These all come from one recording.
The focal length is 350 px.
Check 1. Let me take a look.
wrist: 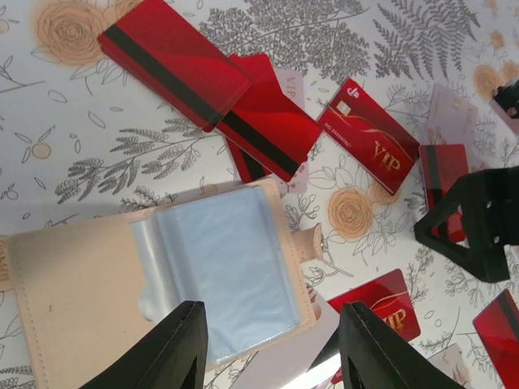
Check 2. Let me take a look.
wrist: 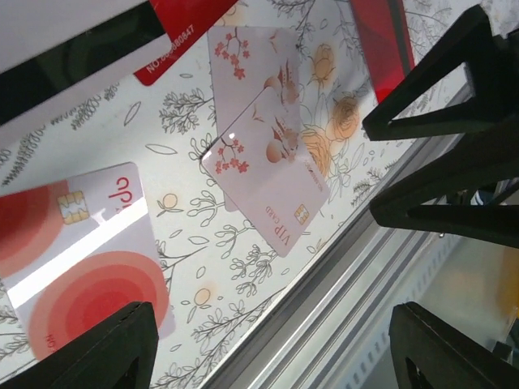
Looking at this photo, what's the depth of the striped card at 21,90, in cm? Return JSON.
{"estimate_cm": 11.2}
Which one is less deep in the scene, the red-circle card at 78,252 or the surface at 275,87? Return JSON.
{"estimate": "red-circle card at 78,252"}
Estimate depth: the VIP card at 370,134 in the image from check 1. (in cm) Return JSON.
{"estimate_cm": 27.9}
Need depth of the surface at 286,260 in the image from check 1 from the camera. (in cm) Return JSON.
{"estimate_cm": 23.3}
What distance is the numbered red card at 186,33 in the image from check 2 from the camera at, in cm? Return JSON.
{"estimate_cm": 14.3}
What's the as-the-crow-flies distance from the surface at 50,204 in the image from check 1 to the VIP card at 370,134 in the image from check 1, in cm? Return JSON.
{"estimate_cm": 22.8}
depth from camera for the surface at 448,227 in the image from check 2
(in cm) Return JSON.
{"estimate_cm": 15.1}
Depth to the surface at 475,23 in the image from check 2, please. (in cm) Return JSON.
{"estimate_cm": 15.8}
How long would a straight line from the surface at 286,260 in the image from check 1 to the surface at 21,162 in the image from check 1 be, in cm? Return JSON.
{"estimate_cm": 16.7}
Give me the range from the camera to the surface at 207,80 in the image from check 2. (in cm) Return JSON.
{"estimate_cm": 15.4}
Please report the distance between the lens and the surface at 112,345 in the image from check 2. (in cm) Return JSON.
{"estimate_cm": 7.1}
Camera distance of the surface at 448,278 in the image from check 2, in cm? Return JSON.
{"estimate_cm": 40.3}
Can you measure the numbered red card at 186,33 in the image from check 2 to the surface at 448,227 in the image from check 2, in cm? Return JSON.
{"estimate_cm": 13.9}
